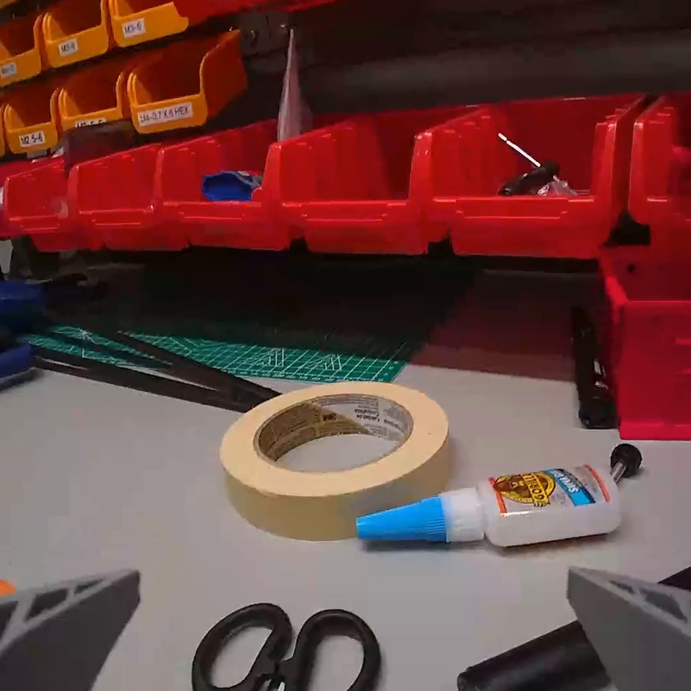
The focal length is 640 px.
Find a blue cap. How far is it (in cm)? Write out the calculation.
Position in the image: (420, 521)
Opposite edges: (357, 518), (445, 518)
Span in pixels = 445 − 357 = 88 px
Physical span ≈ 3.7 cm
Distance from the camera = focal length × physical span / span in pixels = 640 × 3.7 / 88 = 26.9 cm
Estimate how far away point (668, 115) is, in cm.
30.8
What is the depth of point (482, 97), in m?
0.494
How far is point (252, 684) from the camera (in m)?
0.209
